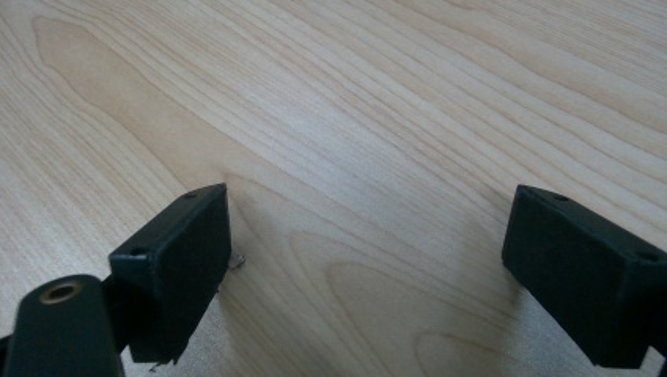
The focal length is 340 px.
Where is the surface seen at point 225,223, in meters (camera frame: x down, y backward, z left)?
(0.009, -0.087, 0.027)

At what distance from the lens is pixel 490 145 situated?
11.9cm

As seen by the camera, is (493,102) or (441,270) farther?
(493,102)

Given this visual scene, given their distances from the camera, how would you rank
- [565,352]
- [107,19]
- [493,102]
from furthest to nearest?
[107,19], [493,102], [565,352]

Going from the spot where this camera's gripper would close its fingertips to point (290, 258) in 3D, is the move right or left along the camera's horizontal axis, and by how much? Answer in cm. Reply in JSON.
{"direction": "left", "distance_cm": 2.1}

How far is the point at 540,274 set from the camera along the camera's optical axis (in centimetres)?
7.7

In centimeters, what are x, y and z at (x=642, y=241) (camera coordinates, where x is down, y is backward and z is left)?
(1.0, -6.2, -5.7)

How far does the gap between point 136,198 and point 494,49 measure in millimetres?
148

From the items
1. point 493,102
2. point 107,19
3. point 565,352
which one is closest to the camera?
point 565,352

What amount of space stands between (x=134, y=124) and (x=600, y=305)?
14.4 centimetres

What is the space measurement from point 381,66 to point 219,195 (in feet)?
0.284

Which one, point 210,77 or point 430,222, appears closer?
point 430,222

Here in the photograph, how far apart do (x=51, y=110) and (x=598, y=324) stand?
6.97 inches

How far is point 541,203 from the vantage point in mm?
77

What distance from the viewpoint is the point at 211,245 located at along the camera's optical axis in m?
0.079

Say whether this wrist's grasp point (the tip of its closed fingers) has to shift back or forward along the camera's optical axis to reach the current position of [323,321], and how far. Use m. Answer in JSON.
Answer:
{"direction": "back", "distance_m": 0.020}

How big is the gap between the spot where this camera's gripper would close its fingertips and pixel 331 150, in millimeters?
23

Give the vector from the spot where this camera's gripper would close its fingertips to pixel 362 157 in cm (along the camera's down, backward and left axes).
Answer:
(-1.7, -0.4, -0.1)

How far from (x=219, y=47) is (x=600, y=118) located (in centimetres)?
15.0

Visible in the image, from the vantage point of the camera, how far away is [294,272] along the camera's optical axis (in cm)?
9.9

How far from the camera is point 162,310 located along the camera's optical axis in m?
0.060

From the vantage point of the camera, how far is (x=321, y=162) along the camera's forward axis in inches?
4.56

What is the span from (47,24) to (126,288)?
157mm

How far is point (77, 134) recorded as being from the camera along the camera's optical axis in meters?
0.123

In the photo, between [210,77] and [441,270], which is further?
[210,77]

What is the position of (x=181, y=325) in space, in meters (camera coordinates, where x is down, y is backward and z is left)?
(0.027, -0.066, 0.029)

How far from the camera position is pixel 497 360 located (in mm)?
87
